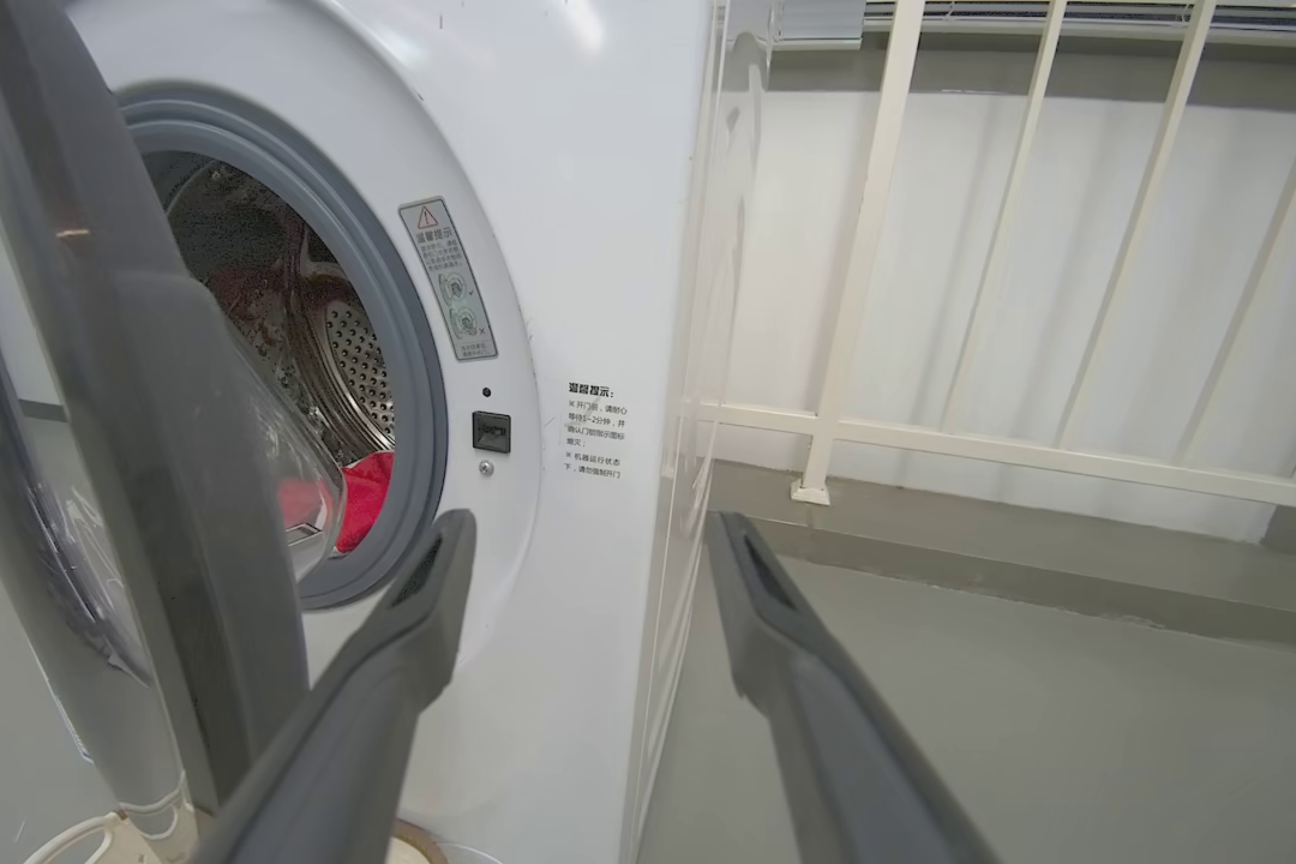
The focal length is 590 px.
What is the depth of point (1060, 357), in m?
1.029
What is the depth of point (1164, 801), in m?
0.636
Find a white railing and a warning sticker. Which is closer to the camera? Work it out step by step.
White railing: at (1035, 454), depth ~ 104.8 cm
Warning sticker: at (426, 217), depth ~ 29.1 cm
Compare the depths: 29.1 < 104.8
Closer to the camera: warning sticker
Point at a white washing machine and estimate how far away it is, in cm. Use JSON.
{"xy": [459, 160], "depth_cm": 25.7}
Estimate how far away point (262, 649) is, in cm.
17.0
